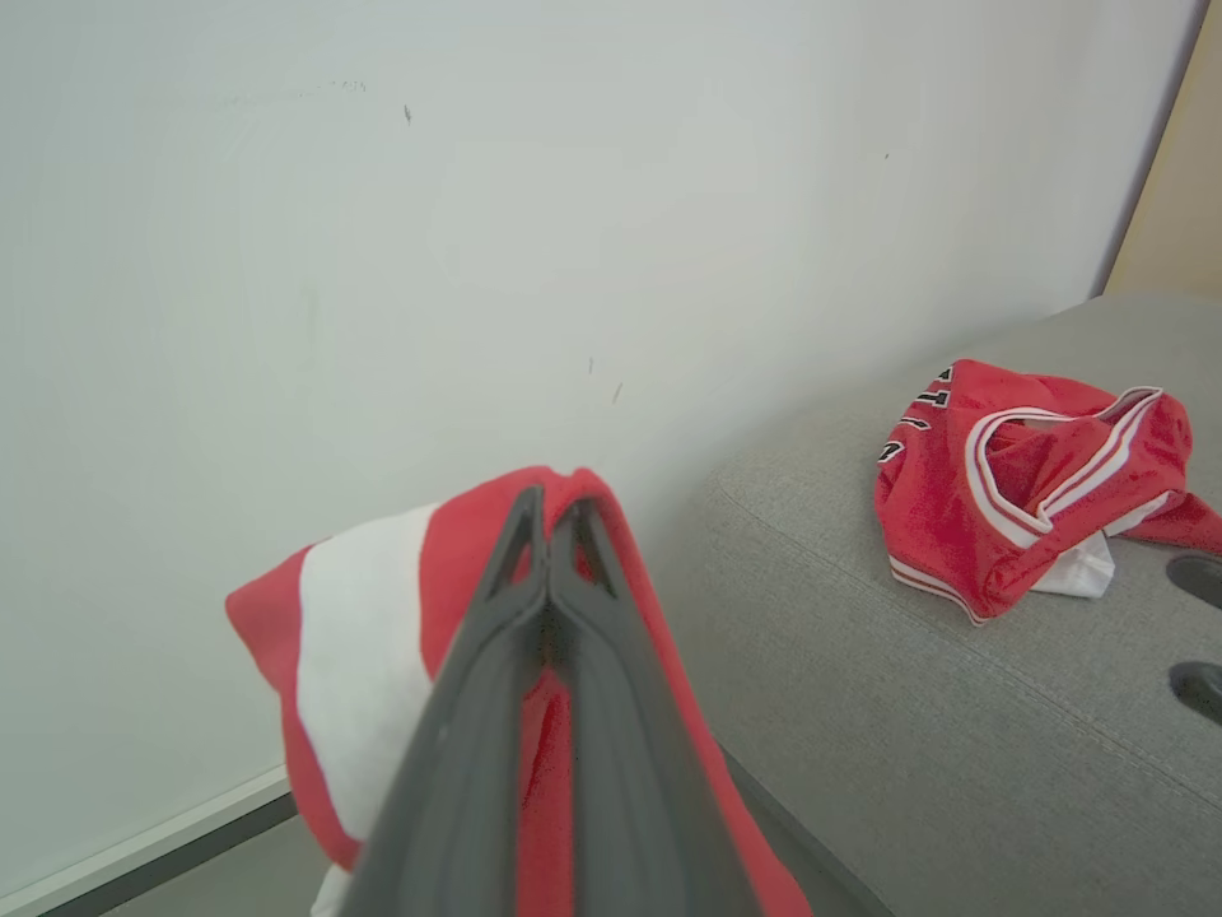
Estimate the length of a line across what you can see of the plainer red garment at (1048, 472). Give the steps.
Real size ≈ 19.9 cm
Edge pixels: (879, 516), (1190, 437)
Apparent size = √((1190 − 879)² + (516 − 437)²) = 321 px
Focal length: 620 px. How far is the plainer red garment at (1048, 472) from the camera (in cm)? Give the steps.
Depth = focal length × real size ÷ apparent size = 620 × 19.9 ÷ 321 = 38.4 cm
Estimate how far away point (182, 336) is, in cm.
37.0
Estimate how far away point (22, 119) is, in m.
0.288
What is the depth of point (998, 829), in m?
0.342
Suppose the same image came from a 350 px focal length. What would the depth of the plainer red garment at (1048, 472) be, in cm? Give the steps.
Depth = focal length × real size ÷ apparent size = 350 × 19.9 ÷ 321 = 21.7 cm
